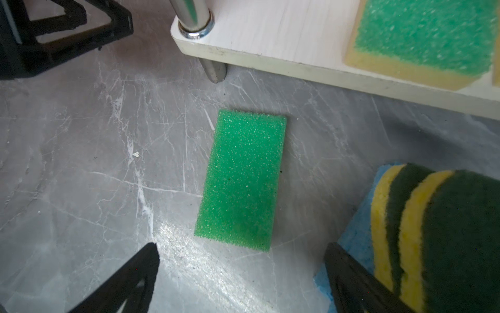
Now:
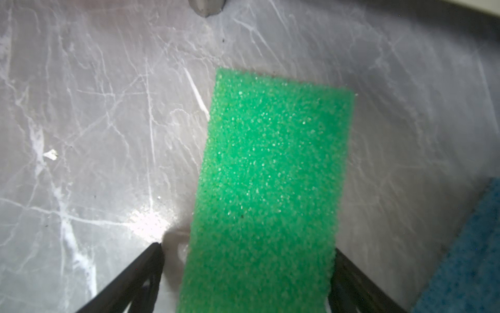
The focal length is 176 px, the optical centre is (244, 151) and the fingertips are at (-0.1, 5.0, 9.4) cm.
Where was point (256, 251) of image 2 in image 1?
[235, 197]
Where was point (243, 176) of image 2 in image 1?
[230, 160]
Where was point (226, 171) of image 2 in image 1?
[222, 157]
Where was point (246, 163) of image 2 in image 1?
[232, 153]
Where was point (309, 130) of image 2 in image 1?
[263, 136]
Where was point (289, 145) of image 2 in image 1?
[253, 144]
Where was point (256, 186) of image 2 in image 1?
[236, 164]
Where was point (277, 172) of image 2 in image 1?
[247, 157]
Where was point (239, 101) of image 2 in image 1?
[229, 124]
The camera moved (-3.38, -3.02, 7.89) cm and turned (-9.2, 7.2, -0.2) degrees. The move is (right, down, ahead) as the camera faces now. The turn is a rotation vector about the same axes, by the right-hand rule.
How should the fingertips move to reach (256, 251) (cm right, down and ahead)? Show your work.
Same point in image 1: (235, 197)
Lens distortion: small
Without the rotation = (235, 197) rotated by (9.2, -7.2, 0.2) degrees = (213, 168)
Shift in y = 168 − 251 = -83 px
Pixels from centre = 168 − 151 = 17 px
Depth = (focal length × move down − pixels from centre × move ahead) ÷ shift = (176 × (-3.02) − 17 × 7.89) ÷ (-83) = (-531.52 − 134.13) ÷ (-83) = -665.65 ÷ (-83) = 8.0 cm
Right of the camera ≈ 0.6 cm
Down from the camera ≈ 4.3 cm
Offset = (right, down, depth) − fingertips = (0.6, 4.3, 8.0) − (-0.1, 5.0, 9.4) = (0.7, -0.7, -1.4) cm
Between the fingers? maybe
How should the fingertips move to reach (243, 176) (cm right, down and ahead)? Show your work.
Same point in image 1: (230, 160)
Lens distortion: small
Without the rotation = (230, 160) rotated by (9.2, -7.2, 0.2) degrees = (207, 131)
Shift in y = 131 − 176 = -45 px
Pixels from centre = 131 − 151 = -20 px
Depth = (focal length × move down − pixels from centre × move ahead) ÷ shift = (176 × (-3.02) − (-20) × 7.89) ÷ (-45) = (-531.52 − (-157.8)) ÷ (-45) = -373.72 ÷ (-45) = 8.3 cm
Right of the camera = (x − centre x) × depth ÷ focal length = (243 − 244) × 8.3 ÷ 176 = 0.0 cm
Down from the camera = (y − centre y) × depth ÷ focal length = (176 − 151) × 8.3 ÷ 176 = 1.2 cm
Offset = (right, down, depth) − fingertips = (0.0, 1.2, 8.3) − (-0.1, 5.0, 9.4) = (0.1, -3.8, -1.1) cm
Between the fingers? no
